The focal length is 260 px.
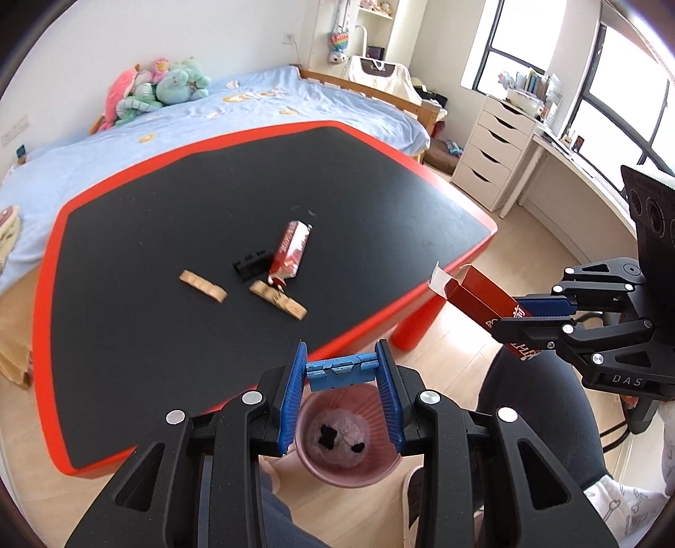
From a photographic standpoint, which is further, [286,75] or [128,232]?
[286,75]

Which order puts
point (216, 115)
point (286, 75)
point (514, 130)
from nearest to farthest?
point (216, 115)
point (514, 130)
point (286, 75)

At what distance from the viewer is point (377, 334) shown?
0.26 meters

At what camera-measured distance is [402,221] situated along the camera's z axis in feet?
1.15

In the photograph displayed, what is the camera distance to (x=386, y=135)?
78.2cm

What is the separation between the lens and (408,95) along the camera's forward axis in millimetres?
1373

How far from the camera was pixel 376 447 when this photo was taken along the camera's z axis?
0.52 m

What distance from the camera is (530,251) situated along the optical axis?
1.25m

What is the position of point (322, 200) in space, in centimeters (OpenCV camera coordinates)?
(-2.6, -12.0, 35.1)

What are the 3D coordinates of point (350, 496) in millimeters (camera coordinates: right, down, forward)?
(23, 510, 475)

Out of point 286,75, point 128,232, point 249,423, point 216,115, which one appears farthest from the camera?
point 286,75

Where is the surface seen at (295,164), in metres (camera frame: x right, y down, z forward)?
(-0.079, -0.208, 0.407)

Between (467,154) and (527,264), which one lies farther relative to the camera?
(467,154)

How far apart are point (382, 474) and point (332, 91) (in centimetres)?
148.5

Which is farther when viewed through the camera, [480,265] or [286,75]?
[286,75]

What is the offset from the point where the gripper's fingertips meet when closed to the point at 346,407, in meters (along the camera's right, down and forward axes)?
(0.013, 0.263, 0.454)

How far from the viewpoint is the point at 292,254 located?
26.1 cm

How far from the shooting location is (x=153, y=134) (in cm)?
61.6

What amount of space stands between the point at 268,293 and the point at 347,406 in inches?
17.83

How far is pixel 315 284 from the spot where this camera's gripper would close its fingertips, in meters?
0.14

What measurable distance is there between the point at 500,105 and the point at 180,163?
1547mm

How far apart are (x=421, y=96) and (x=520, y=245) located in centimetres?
135.0

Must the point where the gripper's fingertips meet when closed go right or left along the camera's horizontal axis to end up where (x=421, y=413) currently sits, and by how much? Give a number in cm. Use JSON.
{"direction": "right", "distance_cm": 2.6}

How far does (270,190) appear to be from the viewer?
34.9cm

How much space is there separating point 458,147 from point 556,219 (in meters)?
0.99

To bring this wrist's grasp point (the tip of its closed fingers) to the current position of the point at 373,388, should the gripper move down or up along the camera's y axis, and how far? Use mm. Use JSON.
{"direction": "down", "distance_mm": 160}

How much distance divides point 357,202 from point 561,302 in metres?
0.30
